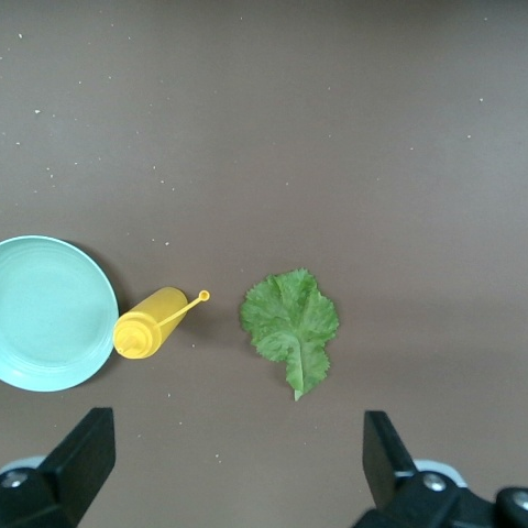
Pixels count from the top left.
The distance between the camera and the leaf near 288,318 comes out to 54.3 cm.
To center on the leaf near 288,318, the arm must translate right.
